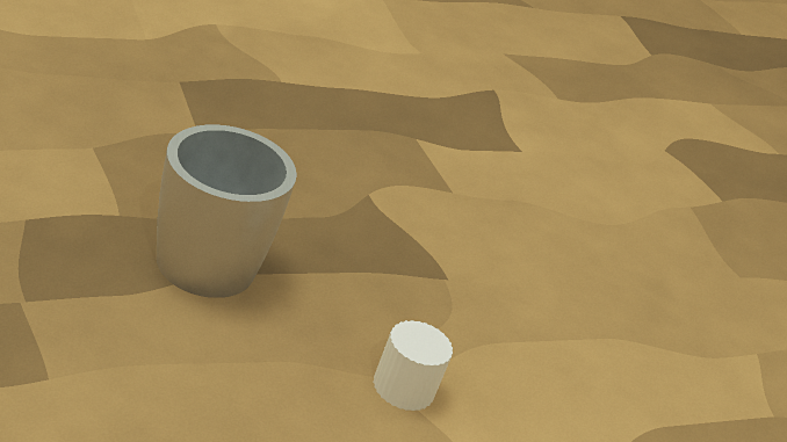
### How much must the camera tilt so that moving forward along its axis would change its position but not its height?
About 33°.

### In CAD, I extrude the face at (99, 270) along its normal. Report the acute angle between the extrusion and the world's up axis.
About 0°.

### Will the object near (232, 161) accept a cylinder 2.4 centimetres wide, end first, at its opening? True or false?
True.

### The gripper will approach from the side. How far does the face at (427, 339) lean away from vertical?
About 90°.

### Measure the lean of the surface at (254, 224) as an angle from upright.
About 3°.

